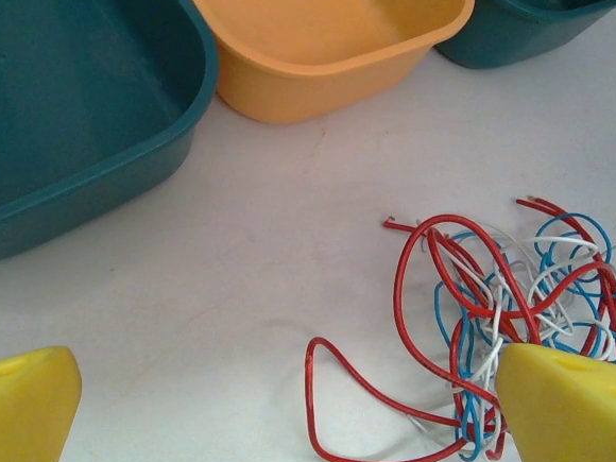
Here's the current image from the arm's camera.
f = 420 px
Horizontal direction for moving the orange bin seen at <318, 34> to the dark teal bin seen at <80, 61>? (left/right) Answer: left
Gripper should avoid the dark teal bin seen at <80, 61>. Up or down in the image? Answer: down
